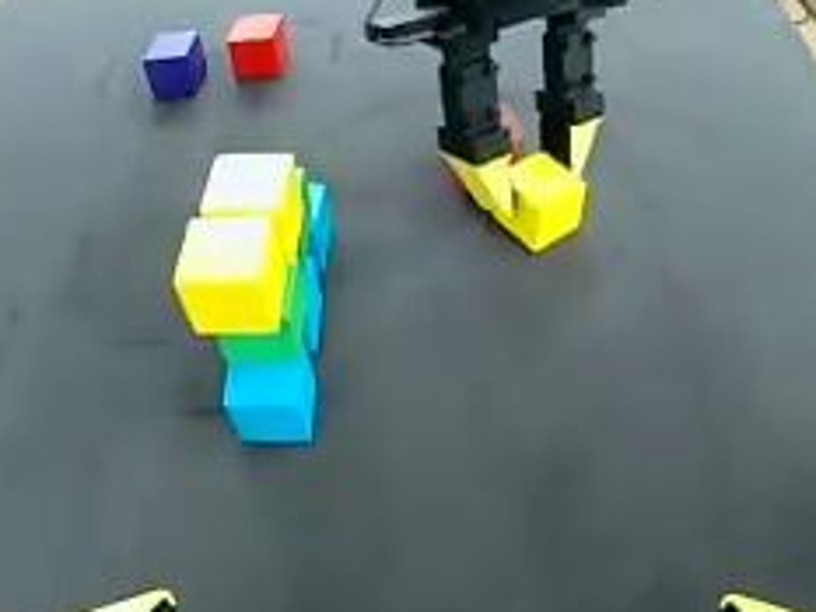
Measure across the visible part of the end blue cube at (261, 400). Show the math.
Real size ≈ 3.4 cm
Endpoints: (225, 400), (313, 400)
Size in pixels = 313 − 225 = 88 px
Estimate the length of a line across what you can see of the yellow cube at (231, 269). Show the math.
Real size ≈ 4.0 cm
Endpoints: (231, 218), (231, 333)
Size in pixels = 333 − 218 = 115 px
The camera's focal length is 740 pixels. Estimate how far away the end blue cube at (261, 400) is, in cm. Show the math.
Distance = focal length × real size / size in pixels = 740 × 3.4 / 88 = 28.6 cm
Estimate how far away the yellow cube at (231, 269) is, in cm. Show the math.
Distance = focal length × real size / size in pixels = 740 × 4.0 / 115 = 25.7 cm
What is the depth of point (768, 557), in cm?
26.4
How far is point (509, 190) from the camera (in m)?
0.339
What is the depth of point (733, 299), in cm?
33.7
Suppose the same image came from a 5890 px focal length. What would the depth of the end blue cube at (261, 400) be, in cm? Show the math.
Distance = focal length × real size / size in pixels = 5890 × 3.4 / 88 = 227.6 cm
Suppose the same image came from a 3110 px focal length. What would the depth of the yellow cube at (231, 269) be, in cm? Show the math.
Distance = focal length × real size / size in pixels = 3110 × 4.0 / 115 = 108.2 cm
